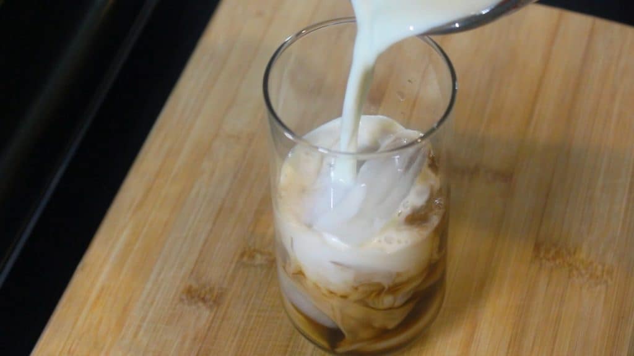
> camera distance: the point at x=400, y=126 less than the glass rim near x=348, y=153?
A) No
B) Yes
A)
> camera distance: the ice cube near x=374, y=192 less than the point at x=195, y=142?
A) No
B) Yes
B)
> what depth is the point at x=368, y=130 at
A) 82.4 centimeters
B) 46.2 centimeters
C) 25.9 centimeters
B)
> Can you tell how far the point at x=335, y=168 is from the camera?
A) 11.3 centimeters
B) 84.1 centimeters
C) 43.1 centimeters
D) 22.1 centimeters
C)
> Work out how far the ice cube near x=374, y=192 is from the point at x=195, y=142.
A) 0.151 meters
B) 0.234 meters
A)
